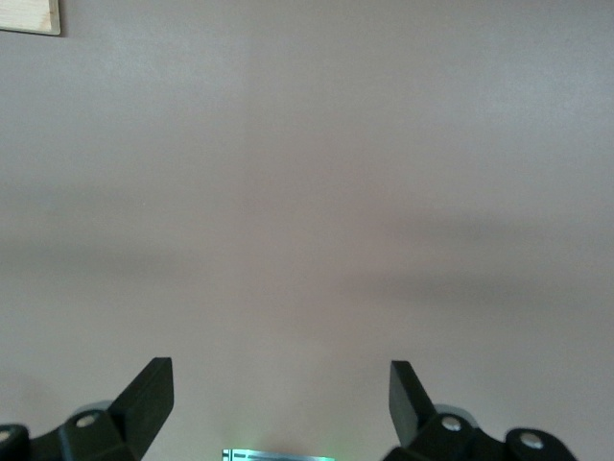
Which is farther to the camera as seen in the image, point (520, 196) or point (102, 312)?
point (102, 312)

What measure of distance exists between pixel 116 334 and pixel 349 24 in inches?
21.89

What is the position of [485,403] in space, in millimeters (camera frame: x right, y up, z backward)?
(287, -279, -597)

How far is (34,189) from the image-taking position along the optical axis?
0.513 m

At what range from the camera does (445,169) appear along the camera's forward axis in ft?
1.612

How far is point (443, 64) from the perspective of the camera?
0.455 metres

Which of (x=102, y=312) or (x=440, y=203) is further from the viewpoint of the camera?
(x=102, y=312)

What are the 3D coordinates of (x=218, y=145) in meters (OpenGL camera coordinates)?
(-0.120, 0.114, -0.490)

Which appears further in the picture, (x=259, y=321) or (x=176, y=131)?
(x=259, y=321)

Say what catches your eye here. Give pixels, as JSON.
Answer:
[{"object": "cutting board", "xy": [29, 14]}]

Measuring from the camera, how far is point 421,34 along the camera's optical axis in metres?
0.446

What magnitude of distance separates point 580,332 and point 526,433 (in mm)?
585

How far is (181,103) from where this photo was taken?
0.476m

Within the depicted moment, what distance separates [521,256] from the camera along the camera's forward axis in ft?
1.718

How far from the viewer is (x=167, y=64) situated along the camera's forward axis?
1.518ft

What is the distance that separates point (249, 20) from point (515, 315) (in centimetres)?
54.8

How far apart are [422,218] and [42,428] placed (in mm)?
722

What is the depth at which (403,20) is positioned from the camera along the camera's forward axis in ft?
1.450
